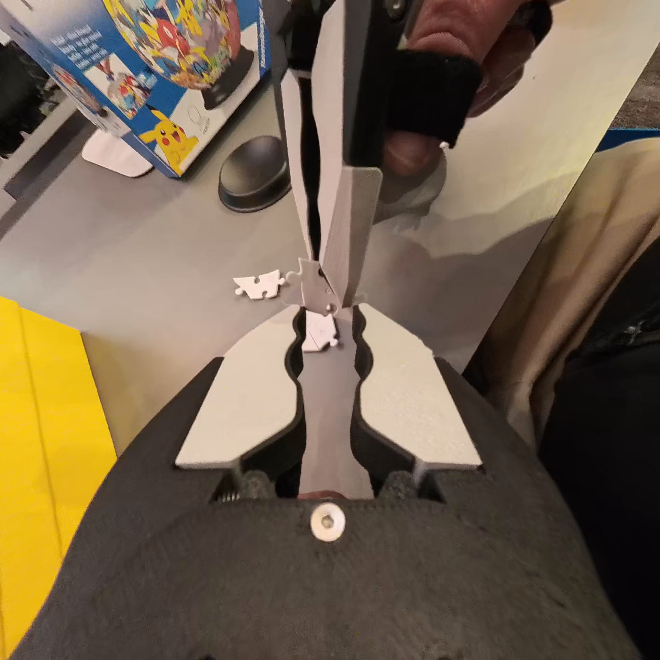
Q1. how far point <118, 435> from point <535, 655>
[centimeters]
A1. 27.1 cm

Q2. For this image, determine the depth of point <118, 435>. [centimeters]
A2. 22.0 cm

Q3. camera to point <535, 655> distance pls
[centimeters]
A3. 3.6 cm

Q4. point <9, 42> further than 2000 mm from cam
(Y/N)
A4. N

